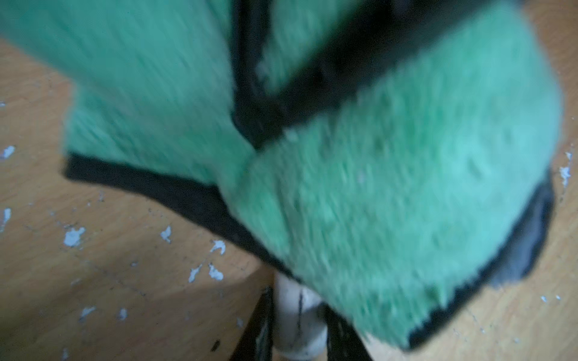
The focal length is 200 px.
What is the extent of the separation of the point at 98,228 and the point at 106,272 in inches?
0.79

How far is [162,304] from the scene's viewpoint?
0.093 m

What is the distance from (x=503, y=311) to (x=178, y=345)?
6.66 inches

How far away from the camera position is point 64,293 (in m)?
0.090

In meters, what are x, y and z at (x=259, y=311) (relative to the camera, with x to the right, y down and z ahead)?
(-0.014, 0.046, 0.076)

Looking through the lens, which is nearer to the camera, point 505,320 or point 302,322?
point 302,322

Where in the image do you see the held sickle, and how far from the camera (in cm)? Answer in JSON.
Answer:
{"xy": [295, 300], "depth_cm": 7.6}

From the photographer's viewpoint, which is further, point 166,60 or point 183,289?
point 183,289

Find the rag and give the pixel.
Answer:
(375,202)

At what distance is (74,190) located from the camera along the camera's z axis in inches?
3.88

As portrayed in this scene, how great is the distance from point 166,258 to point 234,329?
0.045 metres

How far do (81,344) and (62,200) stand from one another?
0.062 metres

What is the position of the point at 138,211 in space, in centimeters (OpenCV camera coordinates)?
(-7.8, 1.3, 10.0)

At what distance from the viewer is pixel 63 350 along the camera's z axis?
86 mm

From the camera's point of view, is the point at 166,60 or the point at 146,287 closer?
the point at 166,60

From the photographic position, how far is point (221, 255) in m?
0.100

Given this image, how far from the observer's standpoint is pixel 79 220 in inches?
3.80

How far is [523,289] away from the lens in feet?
0.378

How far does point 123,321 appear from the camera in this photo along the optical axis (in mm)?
90
